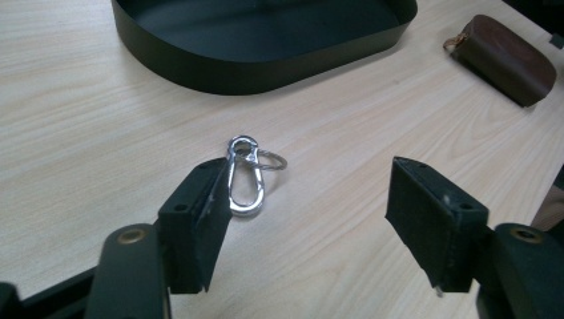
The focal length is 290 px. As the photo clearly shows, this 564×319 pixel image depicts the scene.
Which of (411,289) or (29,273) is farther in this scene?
(411,289)

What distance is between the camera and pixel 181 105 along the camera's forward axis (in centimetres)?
18.1

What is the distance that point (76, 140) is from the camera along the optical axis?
0.493 feet

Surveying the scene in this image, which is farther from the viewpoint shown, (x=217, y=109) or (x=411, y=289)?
(x=217, y=109)

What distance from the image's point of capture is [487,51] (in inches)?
11.28

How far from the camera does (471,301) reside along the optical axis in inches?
6.28

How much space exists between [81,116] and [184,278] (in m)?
0.135

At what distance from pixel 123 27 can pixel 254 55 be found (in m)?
0.091

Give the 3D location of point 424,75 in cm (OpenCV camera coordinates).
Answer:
(14.0, -8.3, 28.1)

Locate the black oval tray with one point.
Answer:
[266,53]

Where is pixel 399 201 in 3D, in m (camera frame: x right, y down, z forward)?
(0.038, 0.013, 0.093)

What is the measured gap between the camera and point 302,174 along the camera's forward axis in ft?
0.583

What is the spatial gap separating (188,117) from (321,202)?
0.096 metres

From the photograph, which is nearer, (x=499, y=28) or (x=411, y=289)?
(x=411, y=289)

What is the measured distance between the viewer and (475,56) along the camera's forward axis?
0.294 metres

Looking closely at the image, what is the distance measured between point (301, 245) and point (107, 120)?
12.8 cm

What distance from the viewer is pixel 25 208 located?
12.7 cm

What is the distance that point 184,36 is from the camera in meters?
0.213
